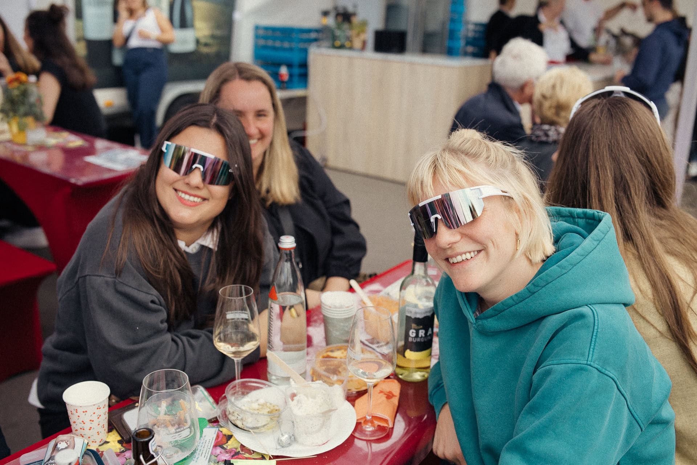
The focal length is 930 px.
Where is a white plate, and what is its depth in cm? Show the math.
Pixel: (296, 448)
Opposite edges: (220, 423), (353, 431)
Apparent span = sqrt((353 - 220)**2 + (431 - 423)**2) = 133 px
Real span ~ 22.6 cm
Distance from the camera = focal length * real span / apparent span = 930 * 22.6 / 133 = 158.0 cm
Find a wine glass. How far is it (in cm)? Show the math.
Pixel: (371, 358)
Opposite edges: (369, 439), (373, 307)
Apparent span = sqrt((373 - 369)**2 + (439 - 307)**2) = 132 px
Real span ~ 22.9 cm
Distance from the camera = focal length * real span / apparent span = 930 * 22.9 / 132 = 161.3 cm
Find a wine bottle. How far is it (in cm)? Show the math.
Pixel: (415, 318)
Opposite edges: (412, 380), (419, 237)
Apparent span = sqrt((419 - 412)**2 + (380 - 237)**2) = 143 px
Real span ~ 27.8 cm
Distance from the camera = focal length * real span / apparent span = 930 * 27.8 / 143 = 180.8 cm
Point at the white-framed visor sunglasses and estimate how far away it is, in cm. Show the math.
Pixel: (451, 209)
Opposite edges: (411, 224), (503, 190)
Apparent span = sqrt((503 - 411)**2 + (224 - 190)**2) = 98 px
Real span ~ 16.1 cm
Distance from the camera = focal length * real span / apparent span = 930 * 16.1 / 98 = 152.8 cm
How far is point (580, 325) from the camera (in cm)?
145.1
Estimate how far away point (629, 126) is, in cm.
183.3
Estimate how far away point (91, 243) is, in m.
1.758
